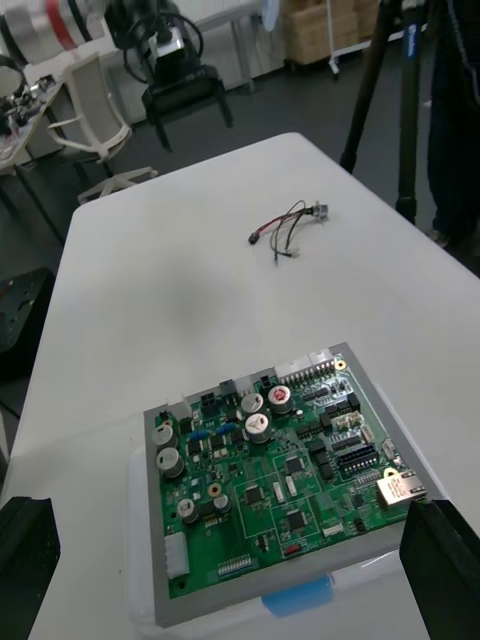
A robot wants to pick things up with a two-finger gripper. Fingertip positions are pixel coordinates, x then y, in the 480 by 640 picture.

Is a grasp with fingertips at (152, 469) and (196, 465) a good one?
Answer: Yes

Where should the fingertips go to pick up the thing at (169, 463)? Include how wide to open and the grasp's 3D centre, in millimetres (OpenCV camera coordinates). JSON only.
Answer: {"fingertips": [[138, 488], [208, 444]], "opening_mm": 61, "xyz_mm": [-46, 111, 301]}

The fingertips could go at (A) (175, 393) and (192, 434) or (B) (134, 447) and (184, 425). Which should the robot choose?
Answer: A

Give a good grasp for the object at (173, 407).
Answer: [[160, 424], [205, 401]]

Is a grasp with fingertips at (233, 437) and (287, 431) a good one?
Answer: Yes

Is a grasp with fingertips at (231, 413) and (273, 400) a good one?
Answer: No

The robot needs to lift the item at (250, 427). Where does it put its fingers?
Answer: [[245, 382], [273, 468]]

